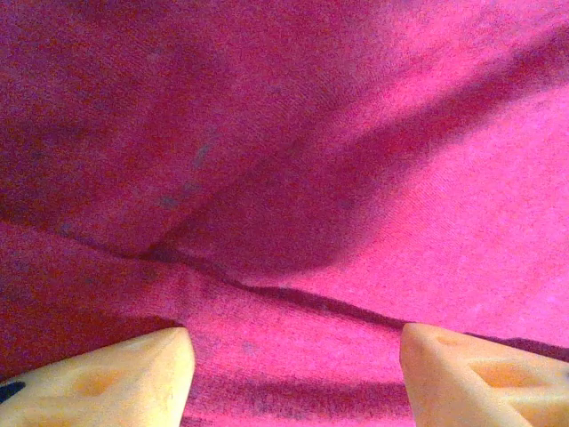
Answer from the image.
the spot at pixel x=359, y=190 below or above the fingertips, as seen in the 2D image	Above.
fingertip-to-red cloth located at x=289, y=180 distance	4.4 cm.
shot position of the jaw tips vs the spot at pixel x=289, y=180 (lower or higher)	Lower.
